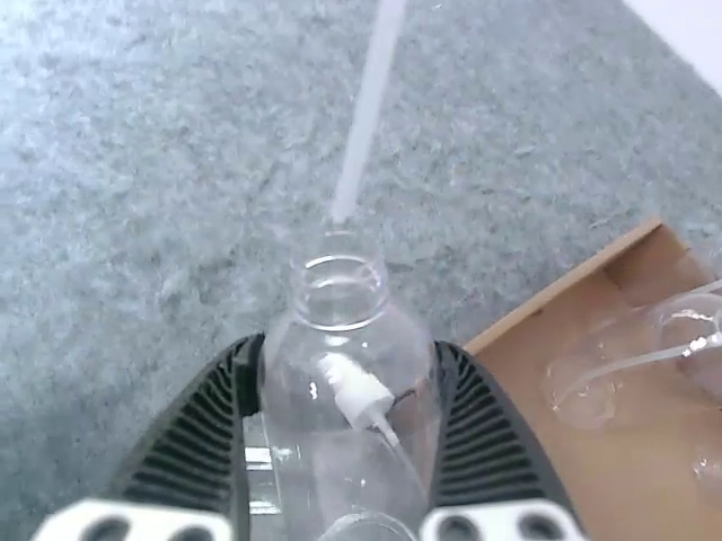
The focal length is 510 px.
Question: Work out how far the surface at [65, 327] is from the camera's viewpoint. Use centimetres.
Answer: 23 centimetres

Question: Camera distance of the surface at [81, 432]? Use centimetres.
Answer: 21 centimetres

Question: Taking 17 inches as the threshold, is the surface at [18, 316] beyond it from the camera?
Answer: No

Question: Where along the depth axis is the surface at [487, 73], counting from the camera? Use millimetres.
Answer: 352 millimetres

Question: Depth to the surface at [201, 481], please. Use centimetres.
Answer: 9 centimetres

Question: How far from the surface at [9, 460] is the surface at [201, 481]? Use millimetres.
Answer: 173 millimetres

